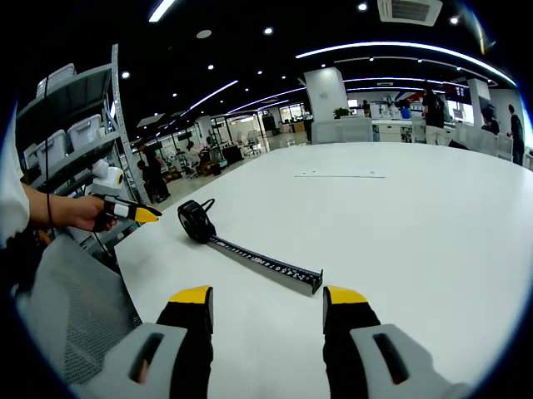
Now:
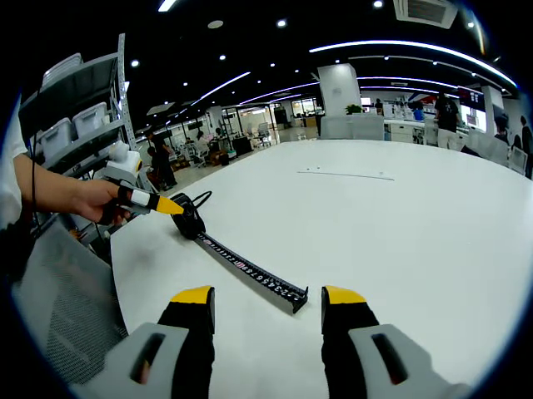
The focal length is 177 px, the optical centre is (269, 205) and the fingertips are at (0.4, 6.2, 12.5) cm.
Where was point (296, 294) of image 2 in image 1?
[313, 277]
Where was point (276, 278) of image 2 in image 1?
[292, 267]
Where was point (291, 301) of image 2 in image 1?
[309, 283]
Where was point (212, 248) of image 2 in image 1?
[227, 248]
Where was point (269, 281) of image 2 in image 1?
[287, 270]
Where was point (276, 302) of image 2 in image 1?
[295, 287]
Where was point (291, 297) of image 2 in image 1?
[309, 280]
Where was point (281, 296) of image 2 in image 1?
[300, 280]
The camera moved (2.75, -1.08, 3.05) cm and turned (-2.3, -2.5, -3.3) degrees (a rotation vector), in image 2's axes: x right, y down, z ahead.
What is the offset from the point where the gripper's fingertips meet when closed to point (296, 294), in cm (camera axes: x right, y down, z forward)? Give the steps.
In image 1: (313, 277)
Lens distortion: too large to triangulate
Estimated depth: about 16.5 cm
Right of the camera: about 2.8 cm
Down from the camera: about 9.2 cm
Offset = (right, down, depth) - fingertips = (2.8, 9.2, 16.5) - (0.4, 6.2, 12.5) = (2.4, 3.0, 4.0) cm
Would the fingertips close on that exact spot? no
